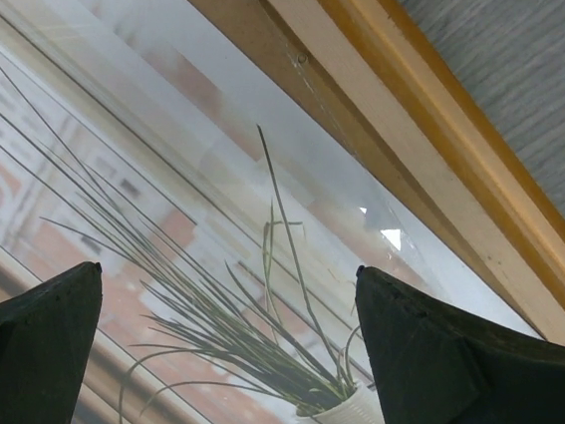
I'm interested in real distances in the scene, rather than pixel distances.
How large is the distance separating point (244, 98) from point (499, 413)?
0.412 feet

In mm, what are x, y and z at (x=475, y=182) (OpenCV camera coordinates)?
(67, -10, 159)

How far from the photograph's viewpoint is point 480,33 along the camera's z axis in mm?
143

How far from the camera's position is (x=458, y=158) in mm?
157

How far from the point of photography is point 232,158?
0.172 m

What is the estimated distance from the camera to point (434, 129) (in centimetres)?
15.4

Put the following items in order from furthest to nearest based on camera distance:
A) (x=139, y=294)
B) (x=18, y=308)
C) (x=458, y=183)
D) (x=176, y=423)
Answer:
(x=176, y=423) → (x=139, y=294) → (x=458, y=183) → (x=18, y=308)

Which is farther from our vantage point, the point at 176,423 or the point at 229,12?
the point at 176,423

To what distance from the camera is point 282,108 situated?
0.160 meters

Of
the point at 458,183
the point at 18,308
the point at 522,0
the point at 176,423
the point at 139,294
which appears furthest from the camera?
the point at 176,423

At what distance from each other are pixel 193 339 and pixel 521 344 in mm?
166

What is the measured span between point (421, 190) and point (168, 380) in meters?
0.170

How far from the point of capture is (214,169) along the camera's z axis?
0.175m

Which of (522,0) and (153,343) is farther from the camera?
(153,343)

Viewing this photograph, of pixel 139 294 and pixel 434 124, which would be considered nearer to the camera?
pixel 434 124

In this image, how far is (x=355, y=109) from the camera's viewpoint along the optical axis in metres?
0.156

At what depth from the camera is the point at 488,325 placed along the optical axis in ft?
0.320

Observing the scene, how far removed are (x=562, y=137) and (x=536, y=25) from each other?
3.7cm

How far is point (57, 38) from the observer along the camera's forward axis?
0.537ft

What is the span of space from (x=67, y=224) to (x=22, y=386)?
5.09 inches

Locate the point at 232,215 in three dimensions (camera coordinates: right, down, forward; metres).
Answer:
(-0.022, 0.002, 0.183)

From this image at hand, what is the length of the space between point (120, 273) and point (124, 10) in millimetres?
121

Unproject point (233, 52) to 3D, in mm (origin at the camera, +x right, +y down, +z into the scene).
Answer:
(-18, -57, 155)
